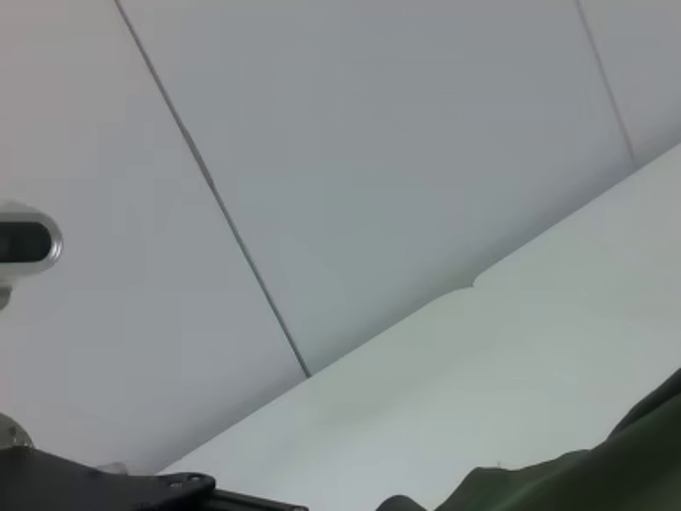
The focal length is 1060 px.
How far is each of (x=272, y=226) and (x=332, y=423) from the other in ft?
0.634

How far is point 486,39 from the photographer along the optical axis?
97.0 centimetres

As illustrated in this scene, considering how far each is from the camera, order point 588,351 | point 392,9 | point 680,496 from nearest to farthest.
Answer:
point 680,496, point 588,351, point 392,9

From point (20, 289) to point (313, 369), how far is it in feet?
0.841

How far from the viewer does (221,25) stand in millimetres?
877

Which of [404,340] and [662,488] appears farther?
[404,340]

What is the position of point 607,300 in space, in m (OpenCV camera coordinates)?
(0.195, 0.033, 0.777)

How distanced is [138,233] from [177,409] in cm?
15.3

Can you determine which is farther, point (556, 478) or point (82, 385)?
point (82, 385)

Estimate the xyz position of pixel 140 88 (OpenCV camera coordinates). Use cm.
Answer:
(-15.7, -13.1, 85.8)

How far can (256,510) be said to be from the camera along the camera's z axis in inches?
14.13

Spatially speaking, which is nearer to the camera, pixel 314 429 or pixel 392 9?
pixel 314 429

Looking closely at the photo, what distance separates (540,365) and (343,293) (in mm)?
261

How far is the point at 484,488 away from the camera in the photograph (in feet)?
1.997

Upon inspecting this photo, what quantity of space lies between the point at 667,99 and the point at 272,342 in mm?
460

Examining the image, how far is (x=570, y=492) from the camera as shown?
0.527 metres

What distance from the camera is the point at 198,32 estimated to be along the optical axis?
870 millimetres

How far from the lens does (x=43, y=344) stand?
2.792 ft

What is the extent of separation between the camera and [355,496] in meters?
0.678

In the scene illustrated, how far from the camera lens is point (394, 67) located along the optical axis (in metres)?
0.939

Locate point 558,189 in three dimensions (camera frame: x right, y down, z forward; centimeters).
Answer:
(20.7, -6.3, 101.9)

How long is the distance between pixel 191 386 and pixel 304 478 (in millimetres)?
194

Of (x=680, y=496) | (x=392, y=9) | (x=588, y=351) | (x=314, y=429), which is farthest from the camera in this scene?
(x=392, y=9)
